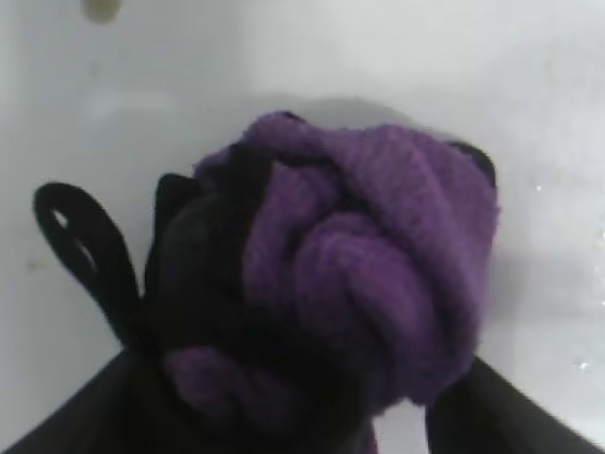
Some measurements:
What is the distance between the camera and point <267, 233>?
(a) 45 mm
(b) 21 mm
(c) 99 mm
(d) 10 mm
c
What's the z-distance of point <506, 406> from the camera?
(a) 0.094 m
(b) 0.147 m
a
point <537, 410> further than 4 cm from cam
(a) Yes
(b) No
a
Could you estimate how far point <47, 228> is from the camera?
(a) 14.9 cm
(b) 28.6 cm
a
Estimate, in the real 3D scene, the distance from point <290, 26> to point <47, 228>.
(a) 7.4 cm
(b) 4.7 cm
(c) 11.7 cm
a
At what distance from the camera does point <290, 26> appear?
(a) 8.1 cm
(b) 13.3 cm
b
